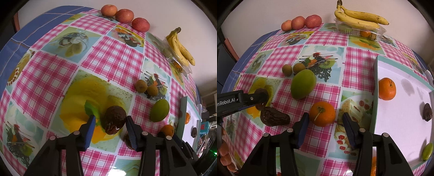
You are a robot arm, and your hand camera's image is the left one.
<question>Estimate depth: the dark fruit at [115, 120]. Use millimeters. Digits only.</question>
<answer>112</answer>
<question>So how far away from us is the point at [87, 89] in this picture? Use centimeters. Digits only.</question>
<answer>13.6</answer>
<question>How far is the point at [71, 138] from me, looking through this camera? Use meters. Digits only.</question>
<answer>0.065</answer>
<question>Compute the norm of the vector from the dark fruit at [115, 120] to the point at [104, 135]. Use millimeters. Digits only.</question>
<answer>37</answer>
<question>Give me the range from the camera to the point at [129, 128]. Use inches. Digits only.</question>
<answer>4.0</answer>
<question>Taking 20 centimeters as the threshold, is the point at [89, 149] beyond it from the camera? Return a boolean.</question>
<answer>false</answer>
